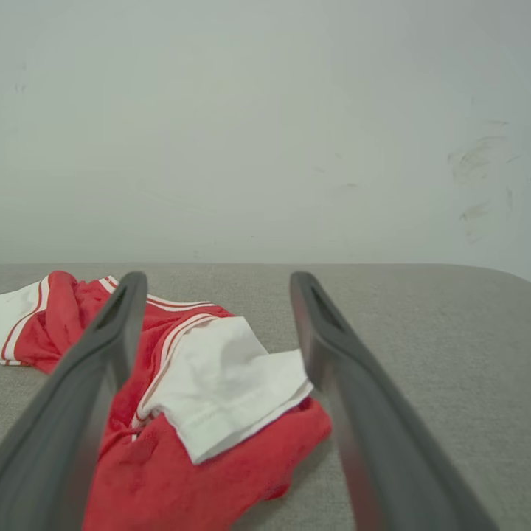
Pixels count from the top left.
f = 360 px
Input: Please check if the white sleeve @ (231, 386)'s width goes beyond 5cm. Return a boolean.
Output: true
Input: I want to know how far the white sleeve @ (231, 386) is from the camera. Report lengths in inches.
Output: ~8.6in
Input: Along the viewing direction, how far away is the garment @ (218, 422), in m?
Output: ~0.187m
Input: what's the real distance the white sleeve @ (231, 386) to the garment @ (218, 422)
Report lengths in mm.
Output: ~33mm
